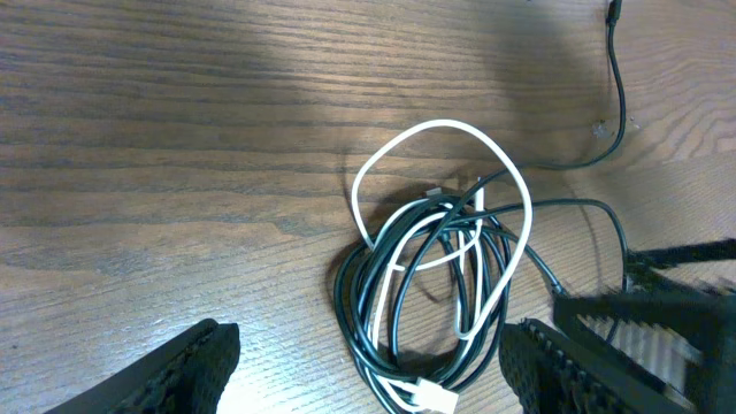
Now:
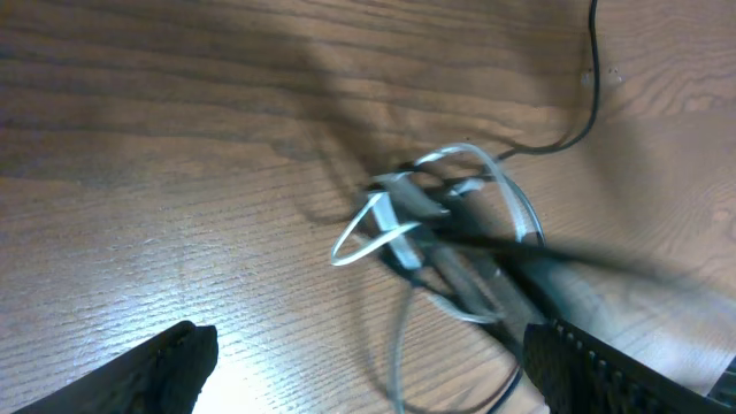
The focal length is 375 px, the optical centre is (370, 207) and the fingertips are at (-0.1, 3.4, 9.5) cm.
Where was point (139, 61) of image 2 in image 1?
[156, 158]
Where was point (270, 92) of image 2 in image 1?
[274, 174]
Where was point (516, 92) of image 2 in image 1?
[524, 151]
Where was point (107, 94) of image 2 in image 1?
[126, 190]
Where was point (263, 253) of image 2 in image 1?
[269, 328]
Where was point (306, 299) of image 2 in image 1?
[312, 371]
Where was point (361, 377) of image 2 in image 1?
out of view
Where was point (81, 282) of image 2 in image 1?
[96, 363]
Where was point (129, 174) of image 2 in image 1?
[143, 259]
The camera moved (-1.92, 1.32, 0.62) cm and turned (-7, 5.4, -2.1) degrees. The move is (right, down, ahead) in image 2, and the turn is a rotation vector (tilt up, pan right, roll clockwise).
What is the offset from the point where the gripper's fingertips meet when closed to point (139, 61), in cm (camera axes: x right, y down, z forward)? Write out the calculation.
Match in image 1: (156, 158)
Lens distortion: small
With the camera's turn undone = (156, 158) rotated by (7, -5.4, 2.1) degrees = (103, 96)
Disparity in x = 103 - 139 = -36 px
Pixels from centre = 103 - 370 = -267 px
Depth = (focal length × move right - pixels from centre × move ahead) / disparity = (375 × (-1.92) - (-267) × 0.62) / (-36) = (-720 - (-165.54)) / (-36) = -554.46 / (-36) = 15.4 cm
Right of the camera ≈ -9.6 cm
Down from the camera ≈ -6.1 cm
From the fingertips = (right, down, depth) - fingertips = (-9.6, -6.1, 15.4) - (-0.1, 3.4, 9.5) = (-9.5, -9.5, 5.9) cm
Is that point where the fingertips would close? no
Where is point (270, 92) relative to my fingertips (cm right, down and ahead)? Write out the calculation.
Match in image 1: (274, 174)
Lens distortion: small
With the camera's turn undone = (274, 174) rotated by (7, -5.4, 2.1) degrees = (235, 121)
Disparity in x = 235 - 270 = -35 px
Pixels from centre = 235 - 370 = -135 px
Depth = (focal length × move right - pixels from centre × move ahead) / disparity = (375 × (-1.92) - (-135) × 0.62) / (-35) = (-720 - (-83.7)) / (-35) = -636.3 / (-35) = 18.2 cm
Right of the camera = (x - centre x) × depth / focal length = (270 - 370) × 18.2 / 375 = -4.9 cm
Down from the camera = (y - centre y) × depth / focal length = (92 - 207) × 18.2 / 375 = -5.6 cm
From the fingertips = (right, down, depth) - fingertips = (-4.9, -5.6, 18.2) - (-0.1, 3.4, 9.5) = (-4.8, -9.0, 8.7) cm
Is that point where the fingertips would close? no
